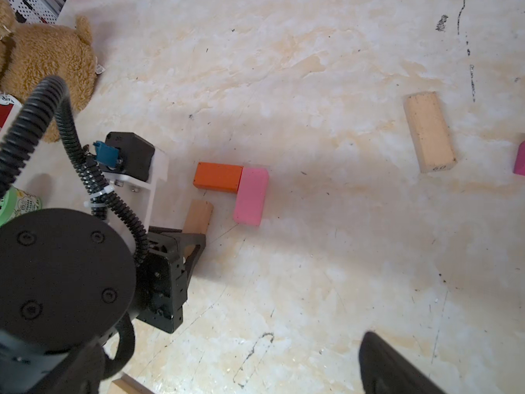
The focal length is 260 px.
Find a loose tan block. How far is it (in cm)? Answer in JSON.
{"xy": [429, 136], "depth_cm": 24.9}
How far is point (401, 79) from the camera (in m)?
0.29
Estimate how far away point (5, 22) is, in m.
0.33
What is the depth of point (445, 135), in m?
0.24
